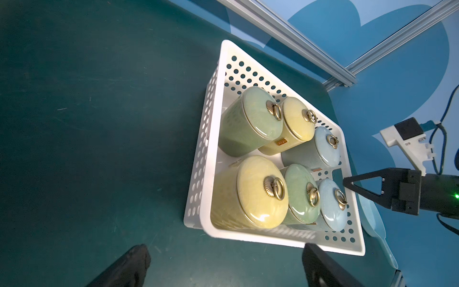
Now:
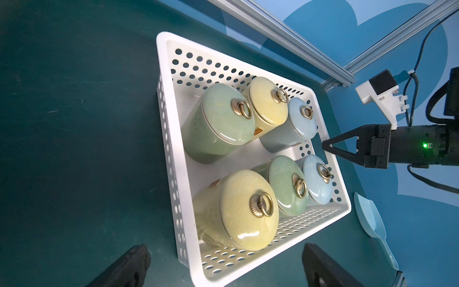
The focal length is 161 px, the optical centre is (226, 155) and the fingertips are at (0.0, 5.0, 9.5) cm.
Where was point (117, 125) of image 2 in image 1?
[126, 123]
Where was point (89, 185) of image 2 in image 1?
[98, 183]
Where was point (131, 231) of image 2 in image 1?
[140, 230]
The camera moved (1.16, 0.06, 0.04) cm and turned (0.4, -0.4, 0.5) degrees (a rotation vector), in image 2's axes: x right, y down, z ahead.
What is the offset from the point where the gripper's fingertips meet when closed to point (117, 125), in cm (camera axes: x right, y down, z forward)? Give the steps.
Match in image 1: (126, 123)
Lens distortion: small
Corrected for the turn = (126, 123) rotated by (-0.4, 0.4, -0.5) degrees = (127, 125)
Shift in x = 127 - 117 = 10 px
Pixels from centre = 127 - 226 = -99 px
Depth = (focal length · move right - pixels from centre · move ahead) / shift = (161 · 1.16 - (-99) · 0.04) / 10 = (186.76 - (-3.96)) / 10 = 190.72 / 10 = 19.1 cm
Right of the camera ≈ -13.0 cm
Down from the camera ≈ -3.4 cm
From the fingertips = (right, down, depth) - fingertips = (-13.0, -3.4, 19.1) - (0.0, 5.0, 9.5) = (-13.0, -8.4, 9.6) cm
Between the fingers? no
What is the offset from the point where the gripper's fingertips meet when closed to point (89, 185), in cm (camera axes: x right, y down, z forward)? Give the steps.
Match in image 1: (98, 183)
Lens distortion: small
Corrected for the turn = (98, 183) rotated by (-0.4, 0.4, -0.5) degrees = (100, 185)
Shift in x = 100 - 89 = 11 px
Pixels from centre = 100 - 226 = -126 px
Depth = (focal length · move right - pixels from centre · move ahead) / shift = (161 · 1.16 - (-126) · 0.04) / 11 = (186.76 - (-5.04)) / 11 = 191.8 / 11 = 17.4 cm
Right of the camera ≈ -14.9 cm
Down from the camera ≈ 2.9 cm
From the fingertips = (right, down, depth) - fingertips = (-14.9, 2.9, 17.4) - (0.0, 5.0, 9.5) = (-14.9, -2.1, 7.9) cm
Between the fingers? no
